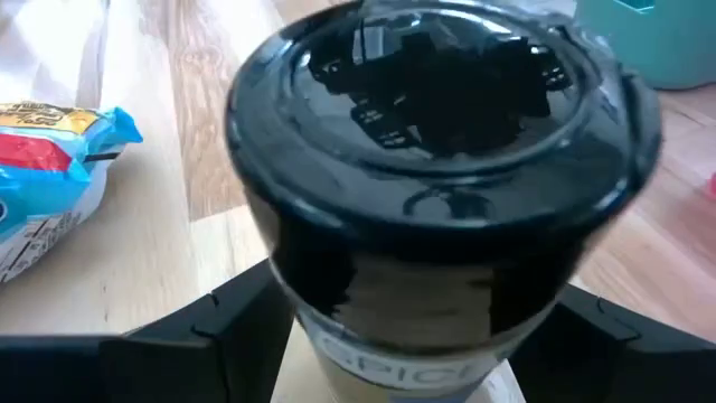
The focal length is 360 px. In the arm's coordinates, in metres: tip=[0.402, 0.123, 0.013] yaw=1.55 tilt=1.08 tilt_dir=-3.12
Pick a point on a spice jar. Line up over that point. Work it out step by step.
Spice jar: at (442, 202)
Going straight down, the gripper lands at: (393, 264)
Error right in the picture ≈ 0.005 m
Error up in the picture ≈ -0.029 m, after correcting for the viewing angle (in raw pixels, the point is above the landing spot)
Picture right, in the arm's axes = (cos(yaw), sin(yaw)) = (cos(1.55), sin(1.55)) = (0.021, 1.000)
Picture up, in the arm's axes = (-sin(yaw), cos(yaw)) = (-1.000, 0.021)
Move = error right × picture right + error up × picture up = 0.005 × (0.021, 1.000) + (-0.029) × (-1.000, 0.021) = (0.029, 0.004) m
Goal = tip + move = (0.402, 0.123) + (0.029, 0.004) = (0.431, 0.127) m
Distance to move = √(0.029² + 0.004²) = 0.029 m
Already lined up (within 0.02 m)? 0.029 ≥ 0.02, so no
